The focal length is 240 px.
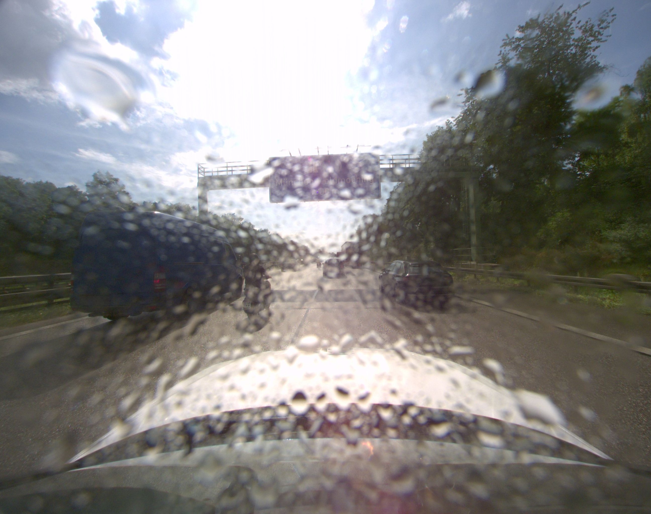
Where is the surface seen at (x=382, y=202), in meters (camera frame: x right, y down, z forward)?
(3.73, -3.67, 17.16)

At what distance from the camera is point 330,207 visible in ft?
57.8

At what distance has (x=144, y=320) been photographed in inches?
184

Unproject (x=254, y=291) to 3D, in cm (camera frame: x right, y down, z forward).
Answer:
(-181, 84, 581)

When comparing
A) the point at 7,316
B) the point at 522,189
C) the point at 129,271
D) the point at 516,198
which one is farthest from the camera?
the point at 522,189

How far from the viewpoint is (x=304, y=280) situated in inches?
649

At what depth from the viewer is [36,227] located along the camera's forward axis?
4347 centimetres

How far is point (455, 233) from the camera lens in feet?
83.3

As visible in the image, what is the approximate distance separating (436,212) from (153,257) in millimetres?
26388

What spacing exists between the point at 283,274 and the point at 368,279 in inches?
373

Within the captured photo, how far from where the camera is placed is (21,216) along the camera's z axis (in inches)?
1684

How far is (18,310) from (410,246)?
4182 cm

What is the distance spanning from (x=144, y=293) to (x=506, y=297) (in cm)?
1077

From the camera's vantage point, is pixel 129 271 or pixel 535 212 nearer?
pixel 129 271

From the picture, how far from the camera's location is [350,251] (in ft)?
121

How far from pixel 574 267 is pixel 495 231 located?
30.7ft

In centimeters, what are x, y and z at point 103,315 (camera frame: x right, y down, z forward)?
(-443, 115, 475)

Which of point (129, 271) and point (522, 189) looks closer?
point (129, 271)

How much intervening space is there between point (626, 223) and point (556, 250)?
172 inches

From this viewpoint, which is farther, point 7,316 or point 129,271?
point 7,316

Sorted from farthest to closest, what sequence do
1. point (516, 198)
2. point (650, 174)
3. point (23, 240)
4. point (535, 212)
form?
point (23, 240) → point (516, 198) → point (535, 212) → point (650, 174)

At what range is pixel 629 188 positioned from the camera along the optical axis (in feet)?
37.8

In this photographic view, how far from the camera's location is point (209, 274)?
7351 mm
